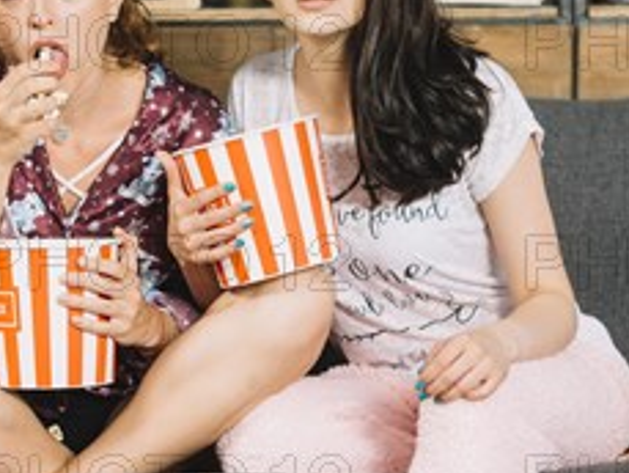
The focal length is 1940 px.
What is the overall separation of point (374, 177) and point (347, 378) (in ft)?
0.75

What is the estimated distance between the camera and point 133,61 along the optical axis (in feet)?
7.55

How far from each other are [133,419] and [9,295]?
25 centimetres

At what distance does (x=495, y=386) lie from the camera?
1.97 m

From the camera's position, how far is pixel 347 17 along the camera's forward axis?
2.18 m

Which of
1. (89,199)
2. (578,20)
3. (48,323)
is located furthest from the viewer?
(578,20)

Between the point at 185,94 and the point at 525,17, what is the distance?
715 millimetres

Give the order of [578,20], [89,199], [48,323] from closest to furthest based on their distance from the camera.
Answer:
[48,323], [89,199], [578,20]

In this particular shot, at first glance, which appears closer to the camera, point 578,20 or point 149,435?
point 149,435

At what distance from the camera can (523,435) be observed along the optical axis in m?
1.94

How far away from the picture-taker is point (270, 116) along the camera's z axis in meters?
2.27

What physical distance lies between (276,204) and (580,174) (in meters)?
0.73

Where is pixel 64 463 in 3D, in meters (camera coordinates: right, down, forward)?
(-0.27, 0.24, 2.06)

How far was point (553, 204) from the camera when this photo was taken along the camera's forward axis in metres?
2.51

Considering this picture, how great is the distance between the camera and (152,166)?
7.37 feet

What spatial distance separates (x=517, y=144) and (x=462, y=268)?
0.15 meters

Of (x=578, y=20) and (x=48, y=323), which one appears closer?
(x=48, y=323)

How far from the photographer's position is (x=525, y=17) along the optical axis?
282 cm

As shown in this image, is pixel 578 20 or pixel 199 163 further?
pixel 578 20

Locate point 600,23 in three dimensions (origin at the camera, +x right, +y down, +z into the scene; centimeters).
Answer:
(41, -31, 283)

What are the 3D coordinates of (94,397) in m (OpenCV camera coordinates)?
(-0.25, 0.18, 2.23)

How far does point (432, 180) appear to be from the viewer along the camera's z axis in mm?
2183

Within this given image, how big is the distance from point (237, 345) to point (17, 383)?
0.82 feet
